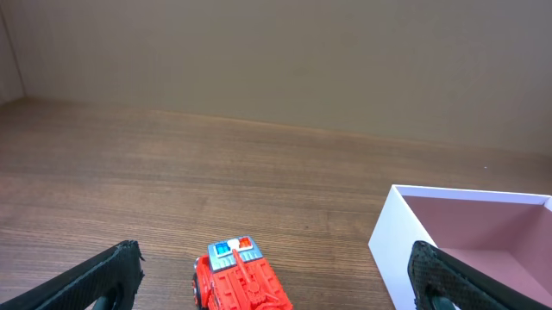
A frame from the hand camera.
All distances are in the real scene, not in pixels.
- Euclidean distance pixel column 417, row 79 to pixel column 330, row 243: 41.5 centimeters
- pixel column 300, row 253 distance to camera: 31.4 centimeters
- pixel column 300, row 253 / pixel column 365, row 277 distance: 7.2 centimeters
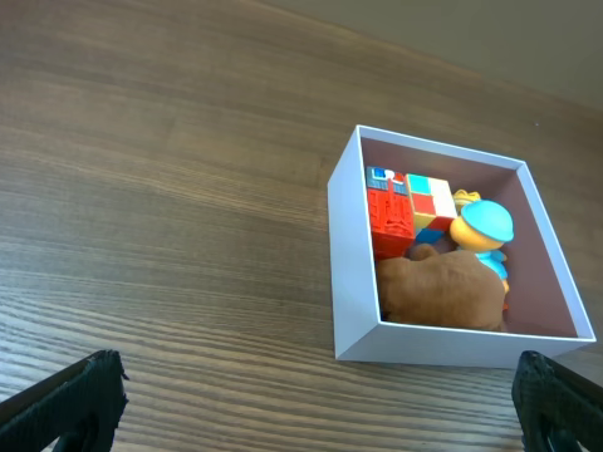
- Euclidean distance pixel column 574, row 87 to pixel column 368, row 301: 64.1 centimeters
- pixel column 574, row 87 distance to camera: 67.1 centimeters
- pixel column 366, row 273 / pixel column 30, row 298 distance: 25.0 centimeters
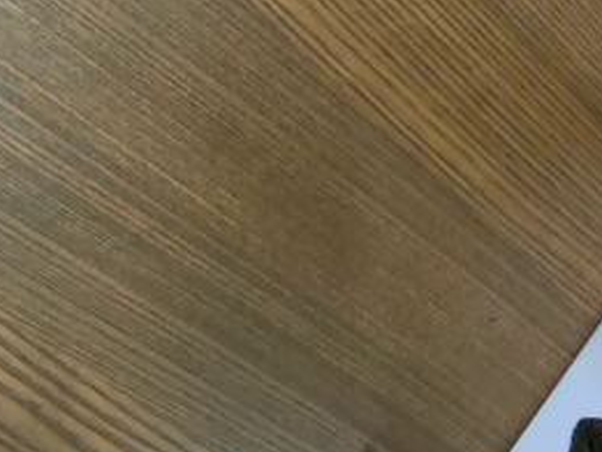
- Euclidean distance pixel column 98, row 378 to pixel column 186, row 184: 6.6 centimeters
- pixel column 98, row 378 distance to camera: 23.0 centimeters
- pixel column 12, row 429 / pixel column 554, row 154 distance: 19.7 centimeters
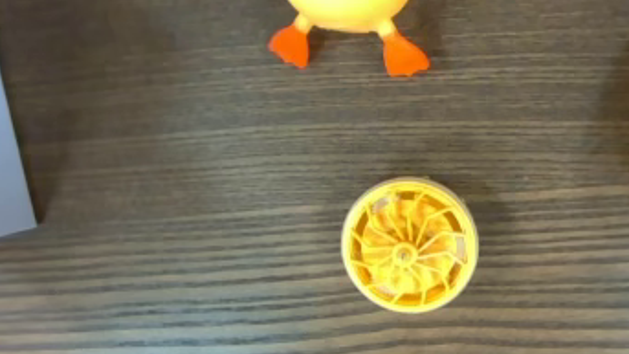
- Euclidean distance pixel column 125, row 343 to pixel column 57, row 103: 11.1 centimeters
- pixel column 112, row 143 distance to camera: 27.2 centimeters
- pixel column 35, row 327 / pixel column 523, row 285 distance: 22.2 centimeters
